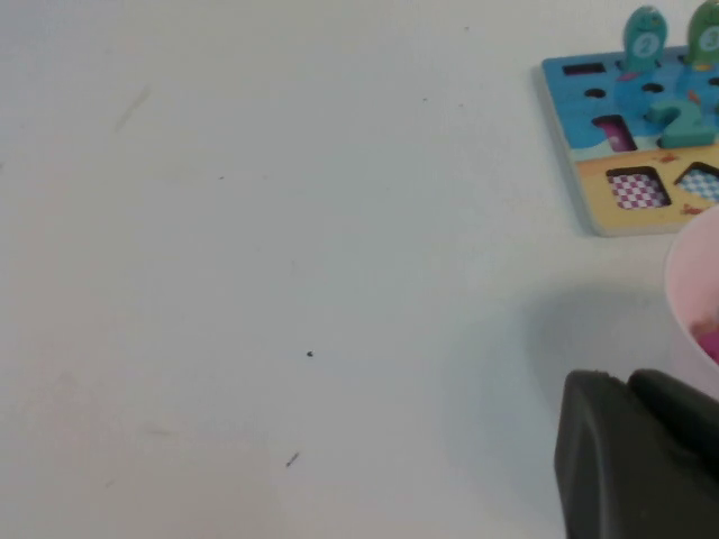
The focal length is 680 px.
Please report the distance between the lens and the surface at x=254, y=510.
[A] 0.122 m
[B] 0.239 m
B
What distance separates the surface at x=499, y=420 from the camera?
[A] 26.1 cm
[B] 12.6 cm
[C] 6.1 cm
A
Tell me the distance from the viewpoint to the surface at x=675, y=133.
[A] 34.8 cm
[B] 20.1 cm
A
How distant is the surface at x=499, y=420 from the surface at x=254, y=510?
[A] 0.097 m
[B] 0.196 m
A
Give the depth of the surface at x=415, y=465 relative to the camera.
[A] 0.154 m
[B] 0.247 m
B
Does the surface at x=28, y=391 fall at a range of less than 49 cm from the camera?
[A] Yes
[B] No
A
